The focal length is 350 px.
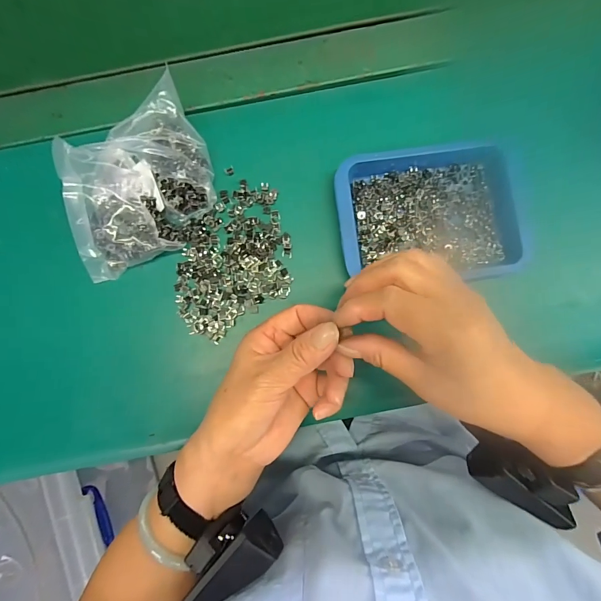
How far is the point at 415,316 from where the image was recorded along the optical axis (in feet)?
0.616

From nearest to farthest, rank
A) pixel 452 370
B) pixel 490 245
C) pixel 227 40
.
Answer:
pixel 452 370 → pixel 490 245 → pixel 227 40

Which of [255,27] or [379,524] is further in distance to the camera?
[255,27]

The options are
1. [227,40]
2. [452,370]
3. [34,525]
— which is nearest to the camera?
[452,370]

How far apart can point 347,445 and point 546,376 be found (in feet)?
0.758

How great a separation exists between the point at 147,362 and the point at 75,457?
292 millimetres

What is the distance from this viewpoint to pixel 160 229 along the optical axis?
0.309 meters

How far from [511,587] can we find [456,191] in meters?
0.285

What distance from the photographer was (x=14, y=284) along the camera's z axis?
61.9cm

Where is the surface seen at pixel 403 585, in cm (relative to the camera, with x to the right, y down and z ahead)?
(5.7, 15.9, 19.6)

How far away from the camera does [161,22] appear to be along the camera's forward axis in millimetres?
354

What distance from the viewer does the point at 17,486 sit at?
66.1 cm

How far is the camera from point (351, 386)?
1.030 feet

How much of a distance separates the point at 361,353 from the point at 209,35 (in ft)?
1.189

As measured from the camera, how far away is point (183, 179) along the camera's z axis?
298 millimetres

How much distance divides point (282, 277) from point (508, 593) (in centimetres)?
25.3

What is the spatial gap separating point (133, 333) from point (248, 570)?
786 mm

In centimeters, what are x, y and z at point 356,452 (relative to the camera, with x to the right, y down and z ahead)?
(6.0, 16.4, 37.9)

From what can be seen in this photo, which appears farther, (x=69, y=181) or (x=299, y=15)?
(x=299, y=15)

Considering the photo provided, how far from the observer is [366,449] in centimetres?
38.4

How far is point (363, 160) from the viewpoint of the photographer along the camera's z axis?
0.303 meters

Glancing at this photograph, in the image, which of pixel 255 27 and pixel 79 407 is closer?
pixel 255 27

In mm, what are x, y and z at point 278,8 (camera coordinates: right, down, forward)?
(-23, -308, 369)
